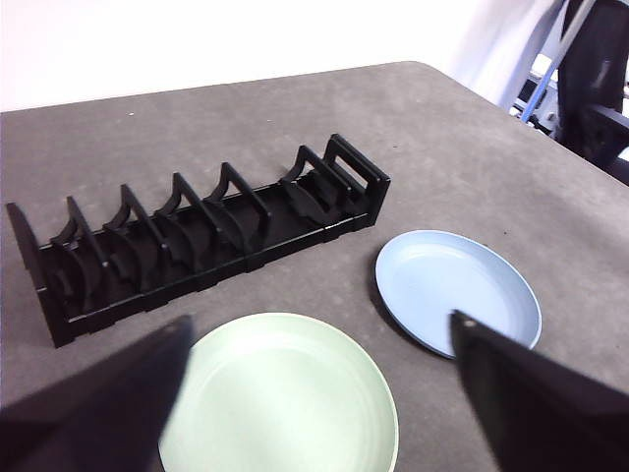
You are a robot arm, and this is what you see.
What depth would a depth sensor at the camera report for the green plate at (279, 393)? (Unit: mm) Roughly is fine. Leave out the unit.
411

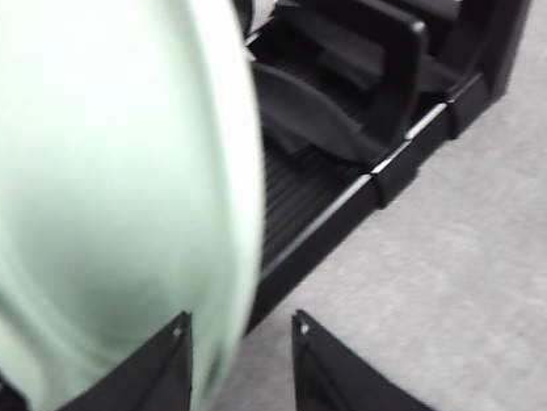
What depth would a depth sensor at the camera report for the point at (236, 268)? (Unit: mm) Roughly is fine. Leave out the unit.
133

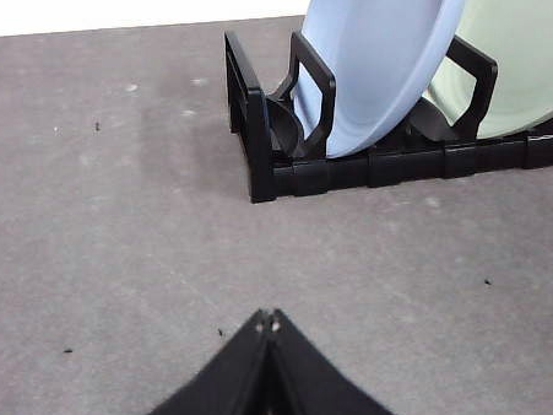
What depth would a depth sensor at the camera report for the blue plate at (388, 31)? (Unit: mm) Roughly is fine. Leave out the unit.
384

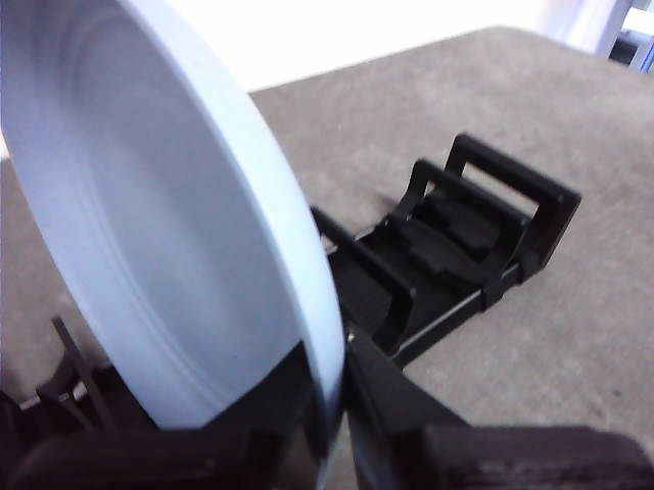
What depth would a depth sensor at the camera report for the point at (65, 160)? (Unit: mm) Roughly is fine. Leave out the unit.
189

